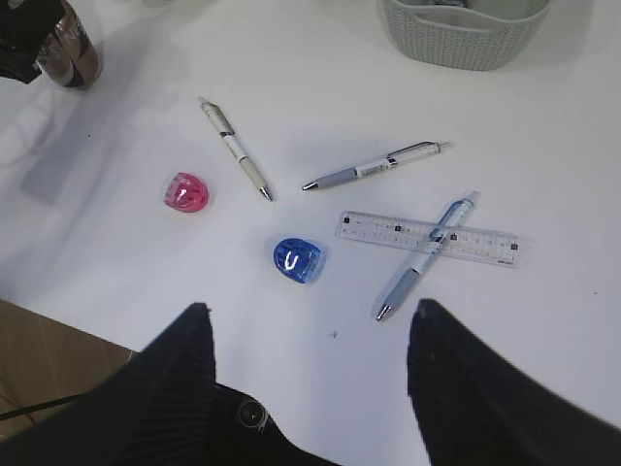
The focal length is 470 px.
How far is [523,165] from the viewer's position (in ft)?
1.46

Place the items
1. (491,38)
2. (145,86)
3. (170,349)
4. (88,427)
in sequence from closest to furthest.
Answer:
(88,427), (170,349), (491,38), (145,86)

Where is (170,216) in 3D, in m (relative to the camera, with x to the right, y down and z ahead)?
(-0.146, 0.002, 0.491)

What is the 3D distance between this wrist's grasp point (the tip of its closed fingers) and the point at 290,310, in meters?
0.33

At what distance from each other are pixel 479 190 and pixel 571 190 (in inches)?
3.06

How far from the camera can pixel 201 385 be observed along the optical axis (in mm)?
106

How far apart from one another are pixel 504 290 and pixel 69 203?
0.45m

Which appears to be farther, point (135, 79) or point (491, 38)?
point (135, 79)

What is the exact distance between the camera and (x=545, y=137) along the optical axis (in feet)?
1.48

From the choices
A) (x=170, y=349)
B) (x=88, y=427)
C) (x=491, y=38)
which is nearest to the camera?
(x=88, y=427)

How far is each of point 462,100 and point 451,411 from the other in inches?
17.04

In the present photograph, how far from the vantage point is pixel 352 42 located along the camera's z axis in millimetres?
519

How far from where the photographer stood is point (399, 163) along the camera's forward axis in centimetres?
46.4

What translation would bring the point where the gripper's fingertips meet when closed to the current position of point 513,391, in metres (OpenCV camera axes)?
(0.034, 0.003, -0.043)

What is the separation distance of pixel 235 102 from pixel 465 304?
1.028ft

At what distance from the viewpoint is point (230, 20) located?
1.823ft

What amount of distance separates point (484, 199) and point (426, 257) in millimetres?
79

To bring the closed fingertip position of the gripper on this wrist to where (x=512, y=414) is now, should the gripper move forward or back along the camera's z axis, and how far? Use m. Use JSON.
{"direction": "back", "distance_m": 0.050}

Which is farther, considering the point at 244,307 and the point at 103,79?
the point at 103,79

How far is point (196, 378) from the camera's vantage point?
0.10 meters

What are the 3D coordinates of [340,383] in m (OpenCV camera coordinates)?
(0.024, 0.146, 0.413)

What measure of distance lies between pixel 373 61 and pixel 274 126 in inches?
4.96

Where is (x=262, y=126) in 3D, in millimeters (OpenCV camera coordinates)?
(-53, -94, 505)

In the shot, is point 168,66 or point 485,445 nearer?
point 485,445

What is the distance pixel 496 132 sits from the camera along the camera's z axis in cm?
46.0

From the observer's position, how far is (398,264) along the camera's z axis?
436 millimetres

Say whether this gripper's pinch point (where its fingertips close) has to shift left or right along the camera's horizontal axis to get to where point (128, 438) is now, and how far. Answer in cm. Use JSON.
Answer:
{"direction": "left", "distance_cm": 2.4}
